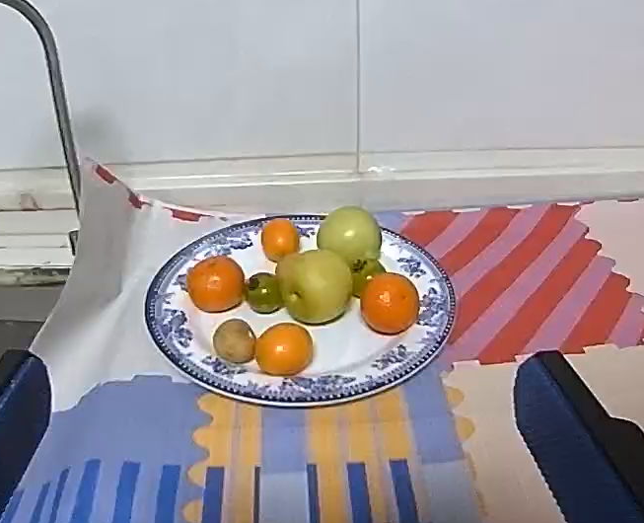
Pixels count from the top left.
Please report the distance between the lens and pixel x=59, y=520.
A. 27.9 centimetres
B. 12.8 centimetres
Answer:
A. 27.9 centimetres
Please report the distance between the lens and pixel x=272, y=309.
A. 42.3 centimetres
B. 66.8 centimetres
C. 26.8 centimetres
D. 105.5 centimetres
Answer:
A. 42.3 centimetres
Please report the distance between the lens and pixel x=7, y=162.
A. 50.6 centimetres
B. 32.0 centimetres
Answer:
A. 50.6 centimetres
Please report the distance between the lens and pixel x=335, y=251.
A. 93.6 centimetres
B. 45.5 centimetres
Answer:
B. 45.5 centimetres
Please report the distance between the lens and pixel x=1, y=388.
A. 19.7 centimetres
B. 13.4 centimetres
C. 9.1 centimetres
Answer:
C. 9.1 centimetres
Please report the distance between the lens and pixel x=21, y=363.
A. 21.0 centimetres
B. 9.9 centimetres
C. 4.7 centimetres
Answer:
B. 9.9 centimetres
